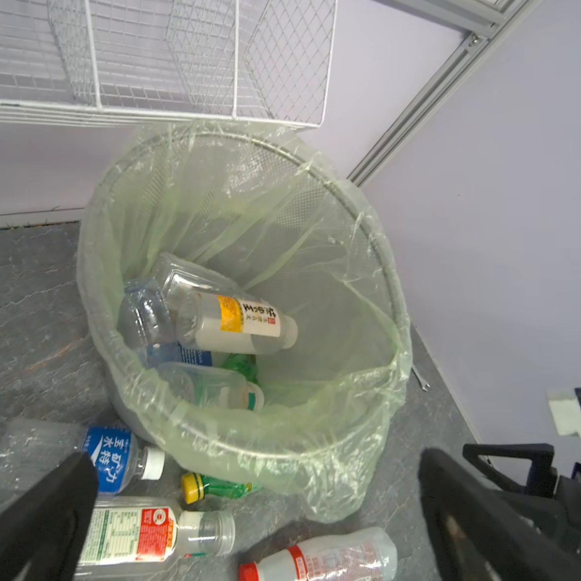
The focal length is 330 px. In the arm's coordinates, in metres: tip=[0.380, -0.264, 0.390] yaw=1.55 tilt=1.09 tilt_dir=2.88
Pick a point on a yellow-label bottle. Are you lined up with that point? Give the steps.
Yellow-label bottle: at (233, 322)
Going straight down, the gripper lands at: (127, 499)
Error right in the picture ≈ 0.068 m
Error up in the picture ≈ 0.147 m
Picture right, in the arm's axes = (cos(yaw), sin(yaw)) = (cos(1.55), sin(1.55)) = (0.021, 1.000)
Picture up, in the arm's axes = (-sin(yaw), cos(yaw)) = (-1.000, 0.021)
Move = error right × picture right + error up × picture up = 0.068 × (0.021, 1.000) + 0.147 × (-1.000, 0.021) = (-0.146, 0.071) m
New position = tip + move = (0.380, -0.264) + (-0.146, 0.071) = (0.234, -0.193) m
Distance to move = √((-0.146)² + 0.071²) = 0.162 m
Lined up (within 0.02 m)? 0.162 ≥ 0.02, so no
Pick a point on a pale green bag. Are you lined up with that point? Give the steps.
Pale green bag: at (233, 211)
Going straight down, the gripper lands at: (127, 499)
Error right in the picture ≈ 0.047 m
Error up in the picture ≈ 0.246 m
Picture right, in the arm's axes = (cos(yaw), sin(yaw)) = (cos(1.55), sin(1.55)) = (0.021, 1.000)
Picture up, in the arm's axes = (-sin(yaw), cos(yaw)) = (-1.000, 0.021)
Move = error right × picture right + error up × picture up = 0.047 × (0.021, 1.000) + 0.246 × (-1.000, 0.021) = (-0.245, 0.052) m
New position = tip + move = (0.380, -0.264) + (-0.245, 0.052) = (0.135, -0.212) m
Distance to move = √((-0.245)² + 0.052²) = 0.250 m
Lined up (within 0.02 m)? 0.250 ≥ 0.02, so no
